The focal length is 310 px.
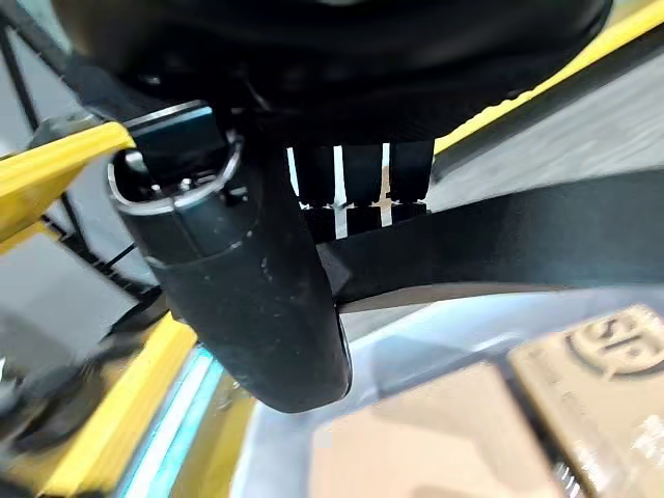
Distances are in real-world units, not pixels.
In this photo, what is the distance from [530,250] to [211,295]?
0.283 feet

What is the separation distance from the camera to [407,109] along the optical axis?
62 millimetres

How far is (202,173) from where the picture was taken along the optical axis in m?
0.062

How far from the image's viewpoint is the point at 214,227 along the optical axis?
0.061 meters

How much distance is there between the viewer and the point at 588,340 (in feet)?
1.148

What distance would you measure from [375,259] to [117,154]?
78 mm

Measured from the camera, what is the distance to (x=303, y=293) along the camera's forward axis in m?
0.082

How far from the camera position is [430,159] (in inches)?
4.46

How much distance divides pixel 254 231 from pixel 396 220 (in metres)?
0.077

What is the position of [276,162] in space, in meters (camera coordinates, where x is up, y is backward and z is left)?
(0.022, -0.070, 0.012)

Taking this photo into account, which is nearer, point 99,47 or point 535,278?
point 99,47

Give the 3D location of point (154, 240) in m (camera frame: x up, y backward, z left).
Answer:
(0.004, -0.063, 0.036)

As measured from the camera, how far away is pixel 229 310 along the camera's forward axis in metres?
0.077

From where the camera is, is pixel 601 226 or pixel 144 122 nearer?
pixel 144 122

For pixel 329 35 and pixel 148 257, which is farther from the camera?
pixel 148 257

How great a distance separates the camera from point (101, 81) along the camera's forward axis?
53mm

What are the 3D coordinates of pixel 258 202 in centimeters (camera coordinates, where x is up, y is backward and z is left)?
(1.2, -6.5, 1.5)

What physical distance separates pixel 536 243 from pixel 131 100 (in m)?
0.102

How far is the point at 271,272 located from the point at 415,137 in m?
0.049

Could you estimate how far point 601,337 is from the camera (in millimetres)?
345
